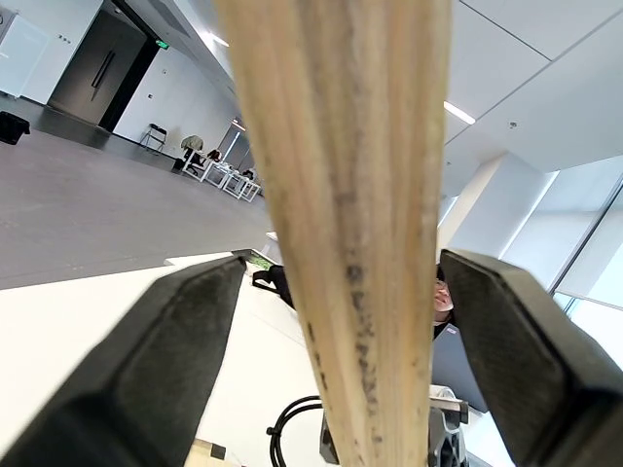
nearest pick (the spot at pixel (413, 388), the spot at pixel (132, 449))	the spot at pixel (132, 449)
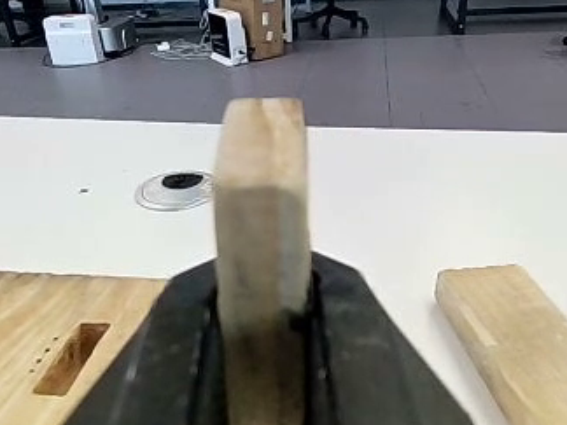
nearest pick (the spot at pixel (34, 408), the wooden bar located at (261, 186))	the wooden bar located at (261, 186)
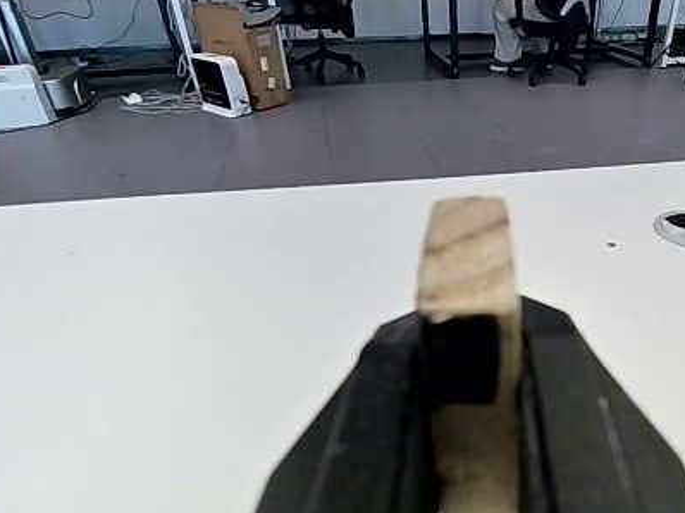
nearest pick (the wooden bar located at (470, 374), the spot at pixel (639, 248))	the wooden bar located at (470, 374)
